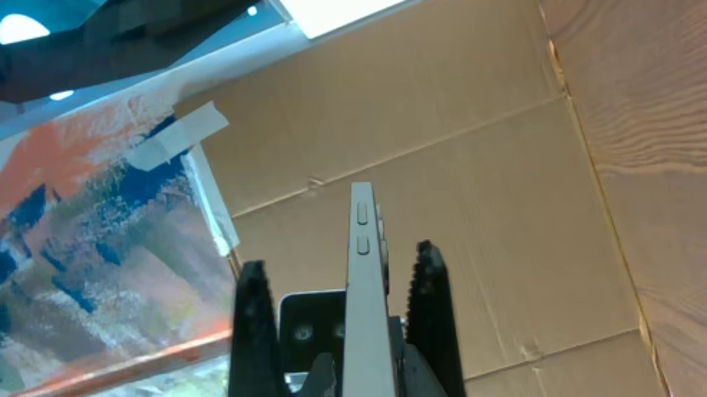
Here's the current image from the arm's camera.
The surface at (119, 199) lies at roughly 32.7 in from the camera.
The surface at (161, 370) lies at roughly 33.2 in from the camera.
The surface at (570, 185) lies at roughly 28.5 in from the camera.
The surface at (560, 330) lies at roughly 29.1 in from the camera.
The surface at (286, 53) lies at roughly 30.4 in from the camera.
